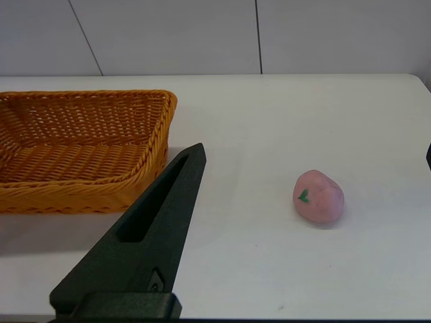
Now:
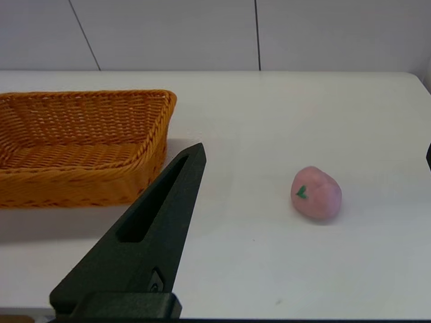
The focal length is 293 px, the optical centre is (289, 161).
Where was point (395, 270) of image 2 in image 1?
[399, 275]
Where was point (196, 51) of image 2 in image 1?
[197, 54]
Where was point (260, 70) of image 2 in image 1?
[262, 73]
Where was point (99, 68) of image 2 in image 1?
[101, 73]
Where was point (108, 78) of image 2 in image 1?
[109, 82]
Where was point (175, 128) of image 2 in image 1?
[175, 135]
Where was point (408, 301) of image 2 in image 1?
[412, 306]
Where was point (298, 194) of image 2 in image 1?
[300, 198]
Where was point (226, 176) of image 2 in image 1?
[228, 180]
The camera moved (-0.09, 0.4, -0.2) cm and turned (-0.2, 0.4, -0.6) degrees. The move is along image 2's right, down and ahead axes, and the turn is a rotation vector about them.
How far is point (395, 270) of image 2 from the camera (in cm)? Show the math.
Match in image 1: (399, 275)
Lens distortion: small
Without the rotation = (399, 275) rotated by (0.2, -0.4, 0.6) degrees = (395, 275)
Shift in y = 275 - 270 = 5 px, too small to triangulate
Estimated depth ≈ 30.3 cm
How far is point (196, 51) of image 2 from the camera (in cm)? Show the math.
Match in image 1: (197, 54)
Lens distortion: small
Without the rotation = (197, 54) rotated by (0.2, -0.4, 0.6) degrees = (196, 52)
Shift in y = 52 - 51 = 1 px, too small to triangulate
Estimated depth ≈ 69.4 cm
